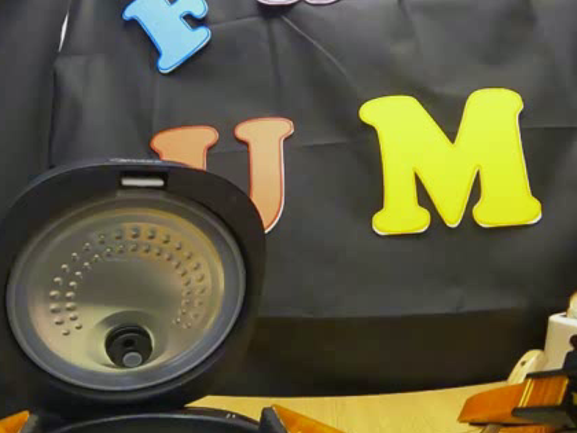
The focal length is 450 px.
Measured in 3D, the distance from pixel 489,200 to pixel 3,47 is 1140 mm.
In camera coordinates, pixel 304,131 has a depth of 861 mm.
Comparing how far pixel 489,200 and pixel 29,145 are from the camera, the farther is pixel 29,145.
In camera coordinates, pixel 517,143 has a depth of 744 mm.
